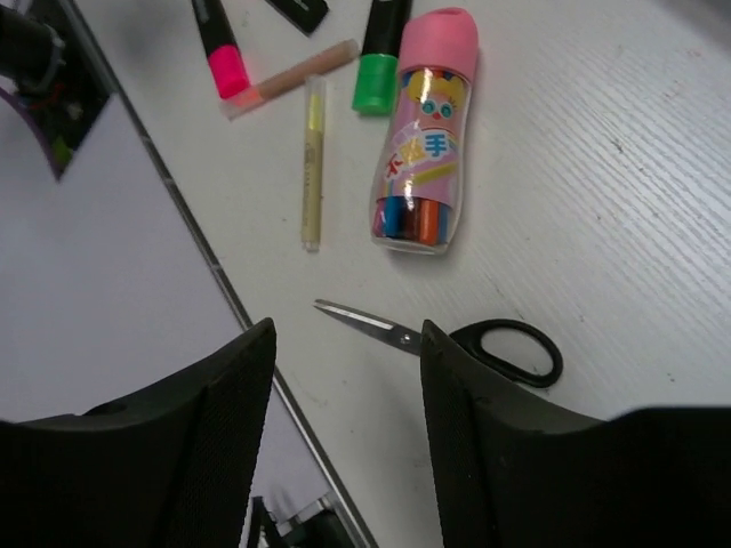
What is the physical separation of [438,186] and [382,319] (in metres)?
0.093

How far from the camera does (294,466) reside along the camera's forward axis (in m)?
0.306

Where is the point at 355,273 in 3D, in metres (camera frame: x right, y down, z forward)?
(-0.007, -0.005, 0.291)

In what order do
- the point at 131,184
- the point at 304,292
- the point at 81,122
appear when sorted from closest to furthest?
the point at 304,292 → the point at 131,184 → the point at 81,122

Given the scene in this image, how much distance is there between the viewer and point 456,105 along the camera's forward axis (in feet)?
0.769

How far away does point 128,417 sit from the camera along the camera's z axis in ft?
0.231

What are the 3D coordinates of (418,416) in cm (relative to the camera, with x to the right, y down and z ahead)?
(3.1, 8.1, 26.7)

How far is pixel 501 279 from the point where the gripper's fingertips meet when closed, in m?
0.128

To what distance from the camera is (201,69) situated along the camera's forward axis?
0.369m

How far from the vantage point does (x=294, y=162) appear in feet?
1.046

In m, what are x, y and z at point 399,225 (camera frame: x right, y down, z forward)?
(0.017, -0.029, 0.231)

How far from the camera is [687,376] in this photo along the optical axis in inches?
8.06

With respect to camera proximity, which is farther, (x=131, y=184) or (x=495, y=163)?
(x=131, y=184)

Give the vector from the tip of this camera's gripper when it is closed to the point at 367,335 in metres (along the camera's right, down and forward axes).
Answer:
(0.007, 0.018, 0.134)

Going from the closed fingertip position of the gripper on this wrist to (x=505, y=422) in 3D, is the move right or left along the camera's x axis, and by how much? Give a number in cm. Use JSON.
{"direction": "right", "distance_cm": 2.7}

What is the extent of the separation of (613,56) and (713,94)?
4.9cm

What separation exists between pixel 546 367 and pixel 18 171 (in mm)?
587

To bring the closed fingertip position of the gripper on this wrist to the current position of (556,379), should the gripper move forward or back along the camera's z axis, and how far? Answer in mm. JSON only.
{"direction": "forward", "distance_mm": 78}

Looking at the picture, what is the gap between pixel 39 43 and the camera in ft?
1.386

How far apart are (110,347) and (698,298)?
44.6 centimetres

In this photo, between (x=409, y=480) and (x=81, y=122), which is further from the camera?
(x=81, y=122)

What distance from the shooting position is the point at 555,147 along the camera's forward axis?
23.7 centimetres

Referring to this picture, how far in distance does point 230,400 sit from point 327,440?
0.703 feet

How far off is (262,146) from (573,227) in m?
0.224

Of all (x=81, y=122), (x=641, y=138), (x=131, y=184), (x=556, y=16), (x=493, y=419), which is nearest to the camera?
(x=493, y=419)

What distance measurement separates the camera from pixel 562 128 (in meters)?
0.235

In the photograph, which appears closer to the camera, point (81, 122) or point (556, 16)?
point (556, 16)
